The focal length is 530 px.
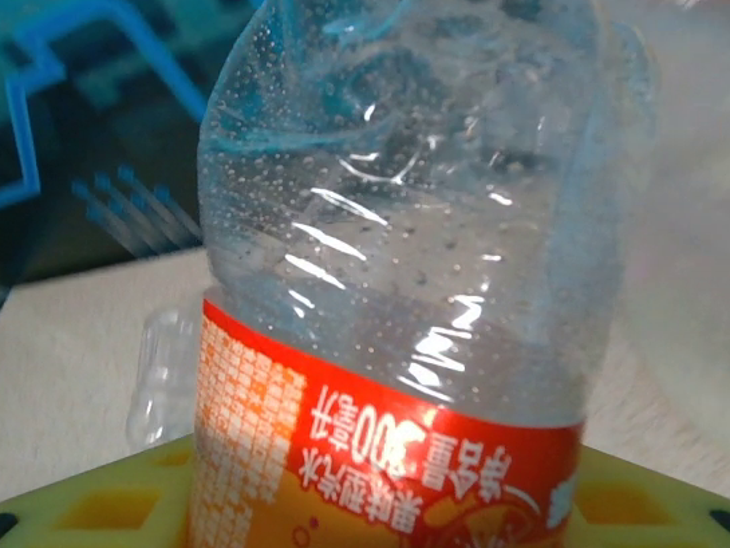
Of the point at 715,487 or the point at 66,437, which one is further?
the point at 66,437

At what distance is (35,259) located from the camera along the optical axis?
725mm

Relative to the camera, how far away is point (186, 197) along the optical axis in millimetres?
590

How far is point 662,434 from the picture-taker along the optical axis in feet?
1.120

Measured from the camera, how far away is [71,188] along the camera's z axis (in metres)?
0.594

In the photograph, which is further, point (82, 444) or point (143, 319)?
point (143, 319)

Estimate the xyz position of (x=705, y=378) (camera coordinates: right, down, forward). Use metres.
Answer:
(0.222, 0.068, 0.349)

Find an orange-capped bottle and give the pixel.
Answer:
(414, 269)

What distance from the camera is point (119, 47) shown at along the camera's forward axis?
441mm

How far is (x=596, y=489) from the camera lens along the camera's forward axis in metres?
0.072

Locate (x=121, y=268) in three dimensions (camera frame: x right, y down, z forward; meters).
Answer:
(-0.327, -0.007, 0.691)

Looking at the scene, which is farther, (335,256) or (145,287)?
(145,287)

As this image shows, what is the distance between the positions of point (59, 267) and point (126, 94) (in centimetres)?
36.9

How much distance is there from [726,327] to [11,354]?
0.789 metres

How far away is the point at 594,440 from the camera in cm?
35.5

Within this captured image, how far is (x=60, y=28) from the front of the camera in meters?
0.430

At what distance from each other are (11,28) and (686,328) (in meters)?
0.589

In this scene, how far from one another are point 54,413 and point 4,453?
0.070m
